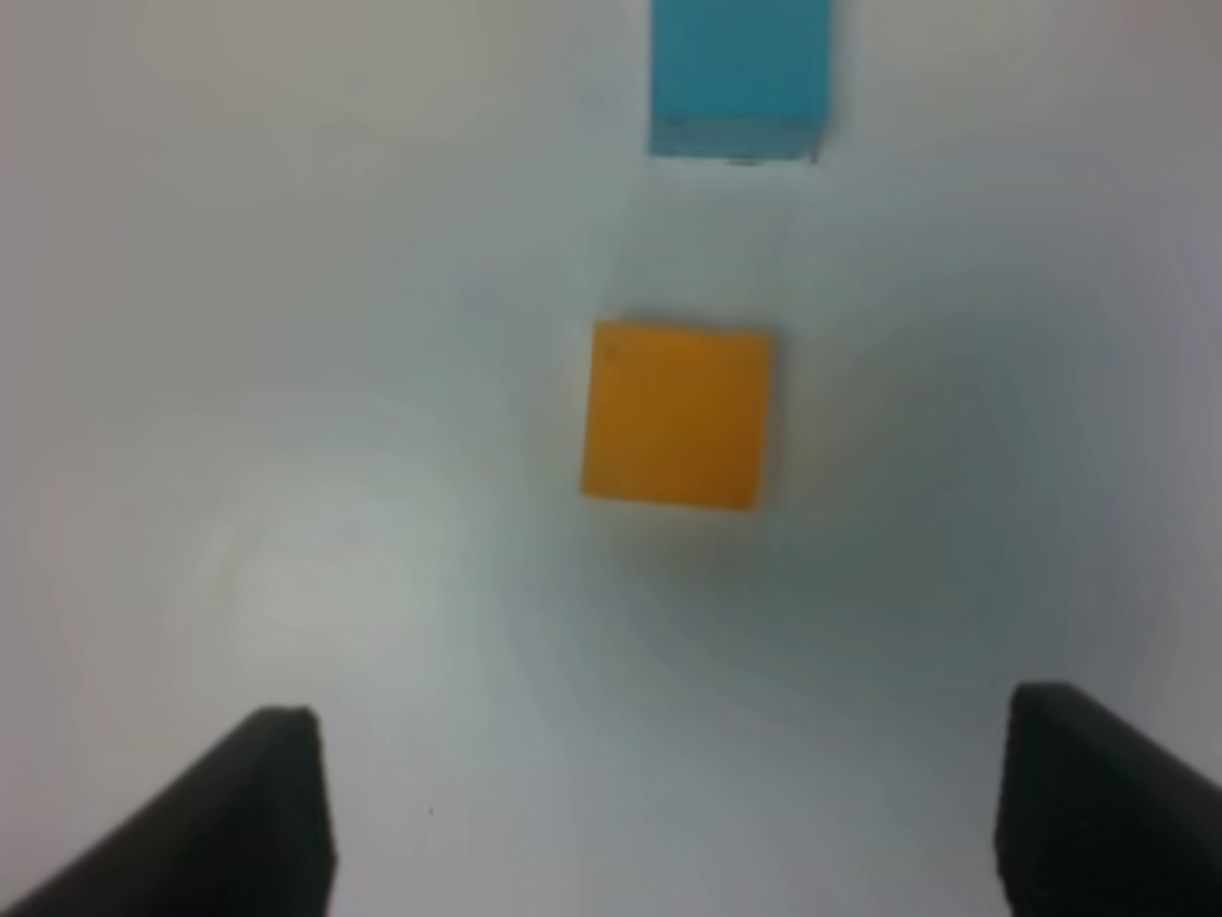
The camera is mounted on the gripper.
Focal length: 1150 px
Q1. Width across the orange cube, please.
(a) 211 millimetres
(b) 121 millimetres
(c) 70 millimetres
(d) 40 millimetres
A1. d

